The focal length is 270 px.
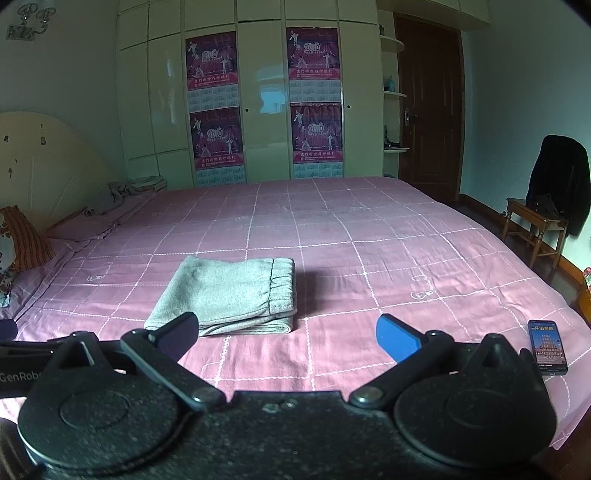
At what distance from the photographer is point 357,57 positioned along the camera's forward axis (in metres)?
1.575

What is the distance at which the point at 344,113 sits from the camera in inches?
70.52

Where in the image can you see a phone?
(547,347)

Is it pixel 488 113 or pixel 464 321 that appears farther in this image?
pixel 488 113

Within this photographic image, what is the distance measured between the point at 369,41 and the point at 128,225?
6.560ft

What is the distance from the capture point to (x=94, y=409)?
4.2cm

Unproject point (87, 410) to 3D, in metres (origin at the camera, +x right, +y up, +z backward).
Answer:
(-0.046, -0.035, -0.041)

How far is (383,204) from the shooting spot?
1069 mm

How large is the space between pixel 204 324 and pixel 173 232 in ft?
1.851

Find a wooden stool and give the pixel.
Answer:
(535, 229)

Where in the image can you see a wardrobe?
(258, 103)

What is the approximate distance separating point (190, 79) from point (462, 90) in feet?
7.946

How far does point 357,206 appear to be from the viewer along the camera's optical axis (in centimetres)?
106.6

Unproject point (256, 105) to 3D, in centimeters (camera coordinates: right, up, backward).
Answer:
(-25.0, 106.7, -173.4)

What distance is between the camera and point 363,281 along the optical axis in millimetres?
627

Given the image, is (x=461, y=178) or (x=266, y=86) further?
(x=461, y=178)

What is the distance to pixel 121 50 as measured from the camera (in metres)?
1.311

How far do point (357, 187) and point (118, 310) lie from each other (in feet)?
3.836

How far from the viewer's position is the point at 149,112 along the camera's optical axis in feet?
5.343

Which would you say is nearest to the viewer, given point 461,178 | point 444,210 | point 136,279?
point 136,279
